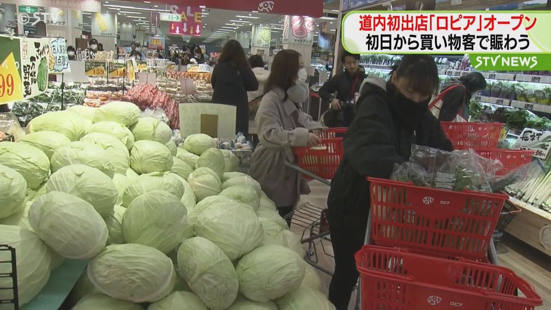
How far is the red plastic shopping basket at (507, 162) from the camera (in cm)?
261.1
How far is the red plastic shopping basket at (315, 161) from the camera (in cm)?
260.5
